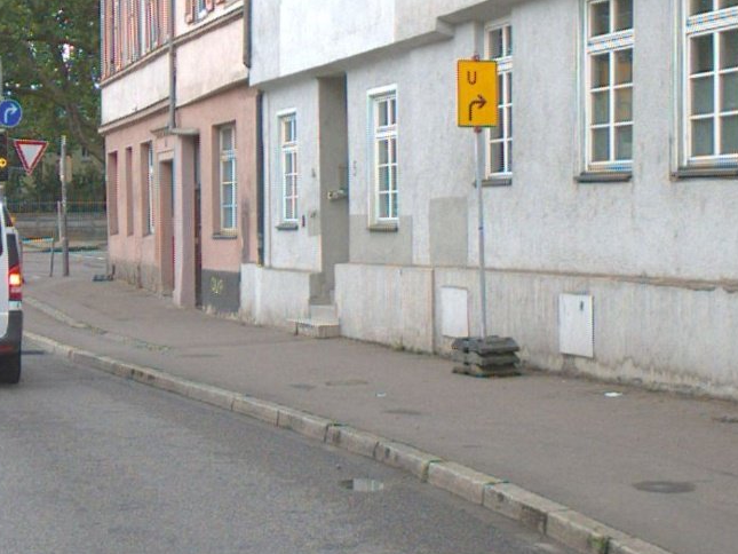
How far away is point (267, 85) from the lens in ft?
91.9

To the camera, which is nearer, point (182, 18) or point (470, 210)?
point (470, 210)

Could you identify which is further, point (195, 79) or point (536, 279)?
point (195, 79)

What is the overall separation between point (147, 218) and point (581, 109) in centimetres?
2179

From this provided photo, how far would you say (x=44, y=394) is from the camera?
59.7 ft

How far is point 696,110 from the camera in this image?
15.7m

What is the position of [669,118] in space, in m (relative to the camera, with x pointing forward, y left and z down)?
(15.91, -2.52, -1.28)

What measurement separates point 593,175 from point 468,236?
298 centimetres

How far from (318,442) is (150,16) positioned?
23.7 m

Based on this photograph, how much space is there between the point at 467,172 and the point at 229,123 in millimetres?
10829

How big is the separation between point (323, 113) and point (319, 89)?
331 millimetres

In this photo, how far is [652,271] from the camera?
642 inches

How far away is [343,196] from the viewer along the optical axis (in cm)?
2586

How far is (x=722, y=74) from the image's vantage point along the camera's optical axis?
15.2 m

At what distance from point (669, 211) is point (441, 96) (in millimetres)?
5670

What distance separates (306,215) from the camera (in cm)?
2683

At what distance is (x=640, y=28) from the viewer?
1640cm

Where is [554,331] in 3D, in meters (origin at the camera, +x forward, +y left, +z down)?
(18.05, -1.76, 0.50)

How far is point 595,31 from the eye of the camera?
57.6ft

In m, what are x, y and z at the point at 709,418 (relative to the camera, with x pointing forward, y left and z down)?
(13.82, -2.47, 0.98)

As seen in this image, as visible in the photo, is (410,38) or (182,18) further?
(182,18)

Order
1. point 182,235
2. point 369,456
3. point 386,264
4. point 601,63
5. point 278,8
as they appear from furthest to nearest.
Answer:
point 182,235
point 278,8
point 386,264
point 601,63
point 369,456

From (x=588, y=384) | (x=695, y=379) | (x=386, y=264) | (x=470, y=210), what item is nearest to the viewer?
(x=695, y=379)
